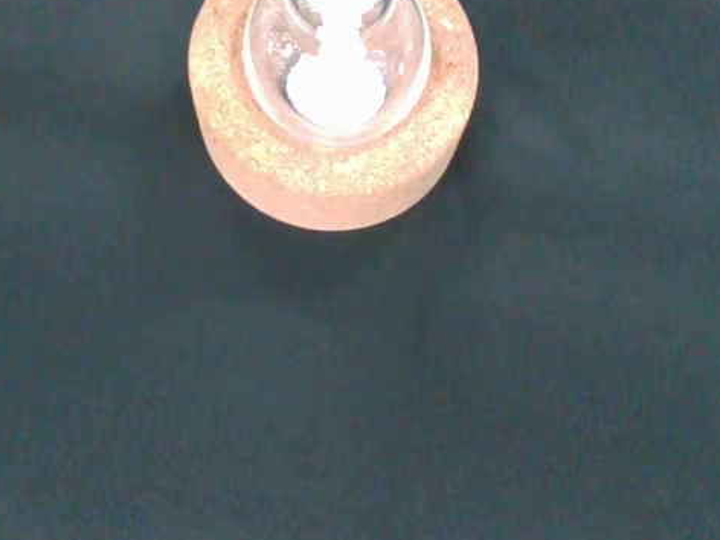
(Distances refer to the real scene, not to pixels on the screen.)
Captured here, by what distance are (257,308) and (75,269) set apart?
0.052m

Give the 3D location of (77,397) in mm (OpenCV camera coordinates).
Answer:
(-77, 35, 253)

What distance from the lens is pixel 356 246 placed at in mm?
270

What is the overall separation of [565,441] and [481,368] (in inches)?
1.20

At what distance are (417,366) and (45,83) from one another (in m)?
0.137

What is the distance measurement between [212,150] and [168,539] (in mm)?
106

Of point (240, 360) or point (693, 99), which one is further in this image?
point (693, 99)

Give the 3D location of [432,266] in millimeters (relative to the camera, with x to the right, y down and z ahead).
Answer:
(21, -1, 270)

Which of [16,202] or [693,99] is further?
[693,99]

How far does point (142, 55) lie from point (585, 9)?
13.8cm

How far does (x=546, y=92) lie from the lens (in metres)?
0.288

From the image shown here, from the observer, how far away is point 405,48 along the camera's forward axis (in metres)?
0.246

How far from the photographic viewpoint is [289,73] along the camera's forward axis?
0.791 ft

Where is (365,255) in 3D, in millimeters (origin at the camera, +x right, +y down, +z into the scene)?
(2, -4, 270)

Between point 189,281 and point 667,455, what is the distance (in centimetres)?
14.2

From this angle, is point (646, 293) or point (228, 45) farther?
point (646, 293)

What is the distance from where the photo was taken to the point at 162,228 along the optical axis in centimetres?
26.7

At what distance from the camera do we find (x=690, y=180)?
28.4 centimetres

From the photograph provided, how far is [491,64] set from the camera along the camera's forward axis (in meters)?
0.289

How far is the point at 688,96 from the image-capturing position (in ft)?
0.956

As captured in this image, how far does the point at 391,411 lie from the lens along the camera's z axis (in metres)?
0.258
